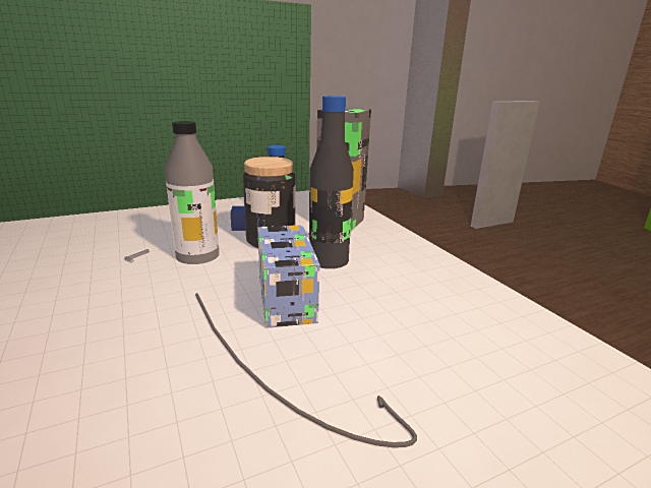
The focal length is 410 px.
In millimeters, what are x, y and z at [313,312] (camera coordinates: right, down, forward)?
(-13, 76, 461)

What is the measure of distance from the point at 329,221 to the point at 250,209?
134 millimetres

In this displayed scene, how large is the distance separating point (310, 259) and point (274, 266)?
42 millimetres

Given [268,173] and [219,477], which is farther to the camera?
[268,173]

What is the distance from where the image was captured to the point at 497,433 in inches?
13.12

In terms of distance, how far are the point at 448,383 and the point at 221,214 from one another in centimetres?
55.0

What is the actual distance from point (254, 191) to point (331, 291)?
19.2 cm

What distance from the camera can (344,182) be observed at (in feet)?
1.799

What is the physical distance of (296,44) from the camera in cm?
100.4

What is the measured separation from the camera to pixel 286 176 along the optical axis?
2.011 feet

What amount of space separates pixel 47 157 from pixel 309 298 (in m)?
0.746

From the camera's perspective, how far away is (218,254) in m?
0.620

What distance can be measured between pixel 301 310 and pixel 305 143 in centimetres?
73.8

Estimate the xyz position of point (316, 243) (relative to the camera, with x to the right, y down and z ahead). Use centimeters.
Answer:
(-1.2, -0.1, 58.4)

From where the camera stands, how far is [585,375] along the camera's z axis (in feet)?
1.311

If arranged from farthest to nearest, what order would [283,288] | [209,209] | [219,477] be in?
[209,209]
[283,288]
[219,477]

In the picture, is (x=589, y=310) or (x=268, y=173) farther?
(x=589, y=310)

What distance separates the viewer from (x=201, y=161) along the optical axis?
21.82 inches

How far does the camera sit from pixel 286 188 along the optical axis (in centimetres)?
61.5

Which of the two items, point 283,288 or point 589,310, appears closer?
point 283,288

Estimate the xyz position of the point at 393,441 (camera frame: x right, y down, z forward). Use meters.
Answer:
(0.053, 0.154, 0.323)

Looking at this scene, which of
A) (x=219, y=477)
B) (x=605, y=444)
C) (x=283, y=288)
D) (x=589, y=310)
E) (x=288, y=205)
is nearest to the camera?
(x=219, y=477)

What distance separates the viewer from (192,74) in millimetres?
932
